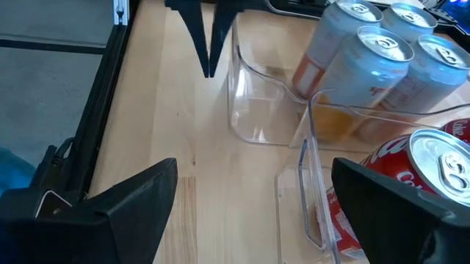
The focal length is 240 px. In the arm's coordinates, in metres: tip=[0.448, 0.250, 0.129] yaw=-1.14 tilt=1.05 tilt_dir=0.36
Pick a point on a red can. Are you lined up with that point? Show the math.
Red can: at (423, 158)
Spot straight below the gripper: (229, 249)
Offset right in the picture ≈ 0.111 m
Offset up in the picture ≈ 0.029 m
Picture right, in the arm's axes = (cos(yaw), sin(yaw)) = (cos(-1.14), sin(-1.14)) = (0.418, -0.909)
Picture up, in the arm's axes = (-sin(yaw), cos(yaw)) = (0.909, 0.418)
Move = offset right × picture right + offset up × picture up = 0.111 × (0.418, -0.909) + 0.029 × (0.909, 0.418) = (0.073, -0.089) m
Target = tip + move = (0.448, 0.250) + (0.073, -0.089) = (0.521, 0.161) m
Length of the move = √(0.073² + (-0.089)²) = 0.115 m
Lined up (within 0.02 m)? 0.115 ≥ 0.02, so no
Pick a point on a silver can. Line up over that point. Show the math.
Silver can: at (368, 68)
Spot straight below the gripper: (229, 249)
Offset right in the picture ≈ 0.124 m
Offset up in the picture ≈ 0.145 m
Picture right, in the arm's axes = (cos(yaw), sin(yaw)) = (cos(-1.14), sin(-1.14)) = (0.418, -0.909)
Picture up, in the arm's axes = (-sin(yaw), cos(yaw)) = (0.909, 0.418)
Move = offset right × picture right + offset up × picture up = 0.124 × (0.418, -0.909) + 0.145 × (0.909, 0.418) = (0.184, -0.052) m
Target = tip + move = (0.448, 0.250) + (0.184, -0.052) = (0.632, 0.198) m
Length of the move = √(0.184² + (-0.052)²) = 0.191 m
Lined up to begin with (within 0.02 m)? 0.191 ≥ 0.02, so no
